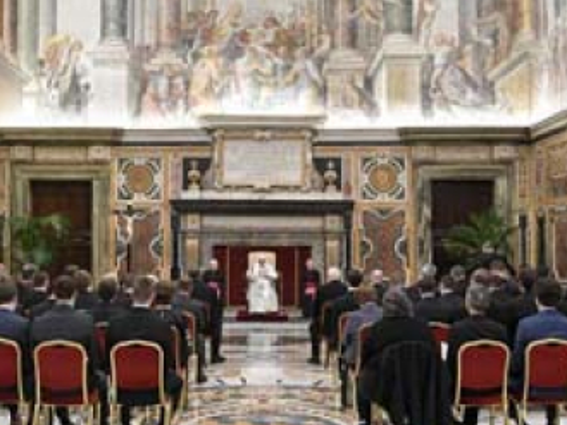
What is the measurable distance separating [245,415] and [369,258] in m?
11.9

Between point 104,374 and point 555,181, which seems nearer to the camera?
point 104,374

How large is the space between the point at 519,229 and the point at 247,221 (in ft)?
19.5

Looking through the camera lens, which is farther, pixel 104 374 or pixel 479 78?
pixel 479 78

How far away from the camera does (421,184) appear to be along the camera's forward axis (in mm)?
20219

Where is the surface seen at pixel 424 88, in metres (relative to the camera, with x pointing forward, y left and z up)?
(20.61, -3.18, 2.80)

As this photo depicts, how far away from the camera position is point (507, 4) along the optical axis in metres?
21.2

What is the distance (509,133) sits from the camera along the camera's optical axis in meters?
19.9

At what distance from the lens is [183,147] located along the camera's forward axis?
20.1 meters

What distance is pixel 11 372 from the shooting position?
6.66 meters

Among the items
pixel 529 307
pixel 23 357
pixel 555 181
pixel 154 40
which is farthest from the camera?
pixel 154 40

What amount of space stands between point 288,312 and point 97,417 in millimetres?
12371

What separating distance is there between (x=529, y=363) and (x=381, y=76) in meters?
14.4

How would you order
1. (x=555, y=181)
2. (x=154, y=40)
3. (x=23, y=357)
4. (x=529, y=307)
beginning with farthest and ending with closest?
(x=154, y=40) → (x=555, y=181) → (x=529, y=307) → (x=23, y=357)

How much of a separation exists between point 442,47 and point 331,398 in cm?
1393

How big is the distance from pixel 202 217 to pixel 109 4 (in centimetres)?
546

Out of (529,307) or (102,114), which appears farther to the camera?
(102,114)

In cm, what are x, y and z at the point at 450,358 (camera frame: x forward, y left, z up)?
(683, -124, -109)

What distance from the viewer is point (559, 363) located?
6810mm

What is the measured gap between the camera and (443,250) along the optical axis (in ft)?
67.4

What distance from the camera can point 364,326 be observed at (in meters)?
7.58

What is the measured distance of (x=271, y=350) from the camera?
45.6ft

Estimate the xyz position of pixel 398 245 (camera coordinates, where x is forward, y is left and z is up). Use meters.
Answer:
(20.17, -2.54, -0.72)
